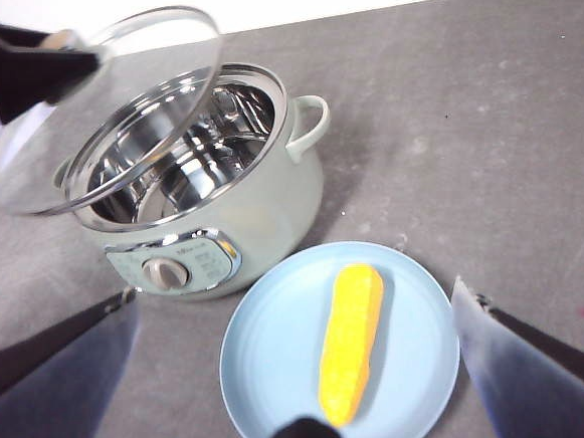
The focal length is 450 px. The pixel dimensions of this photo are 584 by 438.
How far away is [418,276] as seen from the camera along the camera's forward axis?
393mm

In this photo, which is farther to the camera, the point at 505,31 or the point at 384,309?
the point at 505,31

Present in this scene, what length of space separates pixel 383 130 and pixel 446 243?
0.193 m

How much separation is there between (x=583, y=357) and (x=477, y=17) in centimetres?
67.1

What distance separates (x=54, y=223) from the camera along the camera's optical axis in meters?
0.662

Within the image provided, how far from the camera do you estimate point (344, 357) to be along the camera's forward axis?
0.347 metres

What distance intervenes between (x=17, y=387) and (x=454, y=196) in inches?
17.17

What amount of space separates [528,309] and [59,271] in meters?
0.534

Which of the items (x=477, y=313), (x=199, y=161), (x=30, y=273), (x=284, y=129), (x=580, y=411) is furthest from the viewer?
(x=30, y=273)

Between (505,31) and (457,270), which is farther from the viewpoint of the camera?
(505,31)

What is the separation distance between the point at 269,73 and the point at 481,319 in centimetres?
39.5

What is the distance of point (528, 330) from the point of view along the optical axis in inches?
4.13

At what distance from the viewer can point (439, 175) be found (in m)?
0.482

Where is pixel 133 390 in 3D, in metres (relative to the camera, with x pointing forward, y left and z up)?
(0.434, 0.150, -0.162)

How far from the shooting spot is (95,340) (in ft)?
0.344

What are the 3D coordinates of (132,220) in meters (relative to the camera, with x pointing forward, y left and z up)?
(0.492, 0.172, -0.002)

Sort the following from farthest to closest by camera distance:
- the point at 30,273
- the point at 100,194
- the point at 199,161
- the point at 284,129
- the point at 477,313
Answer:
1. the point at 30,273
2. the point at 199,161
3. the point at 284,129
4. the point at 100,194
5. the point at 477,313

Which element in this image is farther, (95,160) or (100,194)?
(95,160)

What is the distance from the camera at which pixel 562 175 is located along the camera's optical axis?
43.0 centimetres

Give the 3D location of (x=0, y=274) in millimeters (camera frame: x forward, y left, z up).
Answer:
(623, 394, -75)

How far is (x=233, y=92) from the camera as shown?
0.517m

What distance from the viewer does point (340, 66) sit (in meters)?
0.685

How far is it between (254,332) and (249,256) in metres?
0.070
